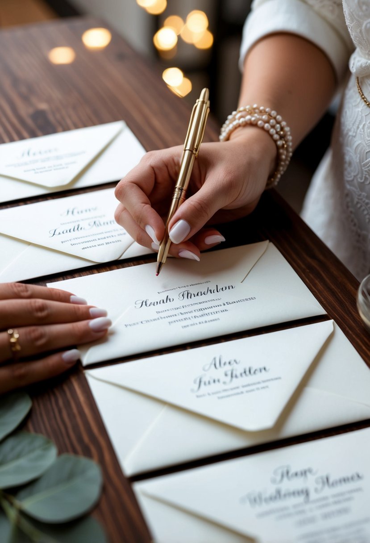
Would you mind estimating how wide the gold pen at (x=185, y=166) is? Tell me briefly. 0.8 centimetres
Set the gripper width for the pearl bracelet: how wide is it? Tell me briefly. It's about 5.5 centimetres across.
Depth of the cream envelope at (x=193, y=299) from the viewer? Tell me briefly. Maybe 50.2 centimetres.
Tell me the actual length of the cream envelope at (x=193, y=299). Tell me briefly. I'd say 15.9 centimetres.
